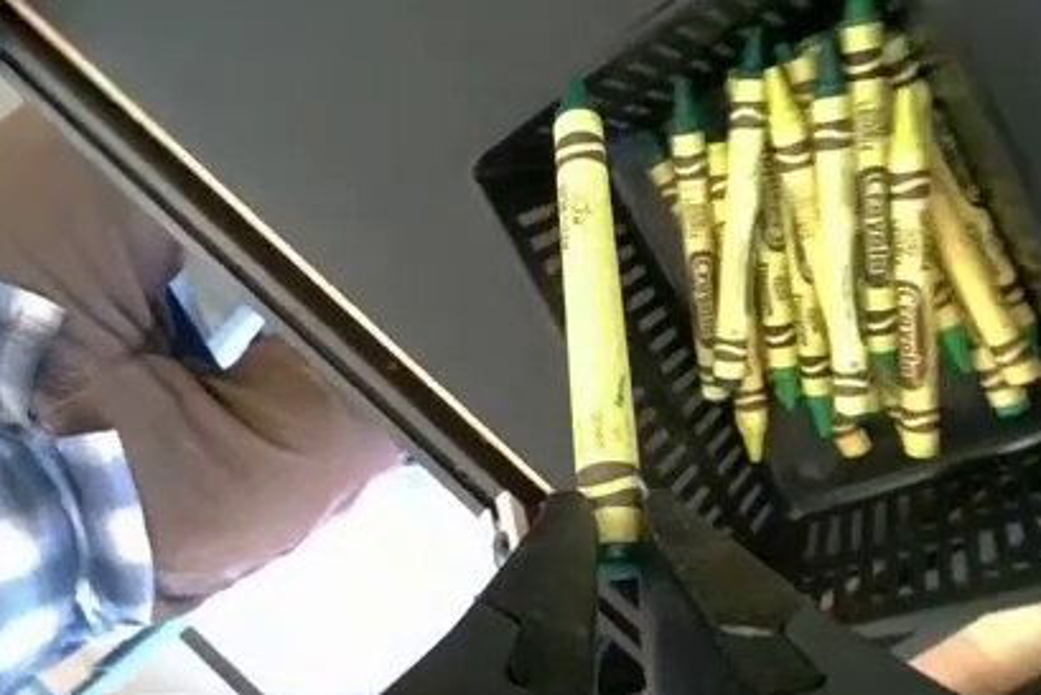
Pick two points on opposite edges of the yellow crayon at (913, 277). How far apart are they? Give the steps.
True span: about 9.5 cm
Opposite edges: (909, 87), (917, 456)
Span in the image = sqrt((917 - 909)^2 + (456 - 87)^2) = 369 px
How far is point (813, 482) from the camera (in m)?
0.255
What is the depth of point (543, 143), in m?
0.210
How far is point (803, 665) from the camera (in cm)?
6.7
